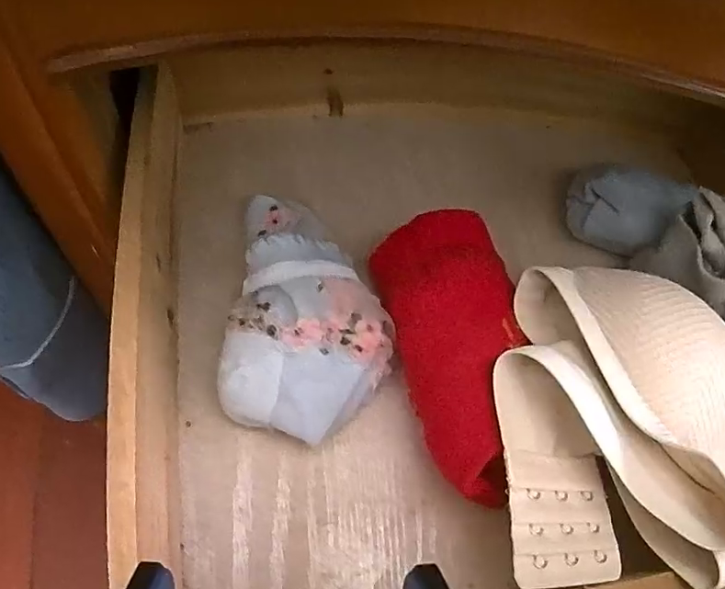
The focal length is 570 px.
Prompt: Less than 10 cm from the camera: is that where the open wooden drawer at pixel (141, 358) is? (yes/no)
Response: No

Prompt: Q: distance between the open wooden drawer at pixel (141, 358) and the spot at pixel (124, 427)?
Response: 2.9 cm

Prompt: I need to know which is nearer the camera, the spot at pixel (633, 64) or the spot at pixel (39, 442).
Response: The spot at pixel (633, 64)

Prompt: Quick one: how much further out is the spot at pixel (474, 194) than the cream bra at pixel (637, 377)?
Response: 12.5 cm

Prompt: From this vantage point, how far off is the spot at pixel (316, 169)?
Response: 31.8 cm

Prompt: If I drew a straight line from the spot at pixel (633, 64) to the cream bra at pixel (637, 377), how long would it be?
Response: 11.9 cm

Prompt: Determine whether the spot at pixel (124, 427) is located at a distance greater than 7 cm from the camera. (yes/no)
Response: Yes

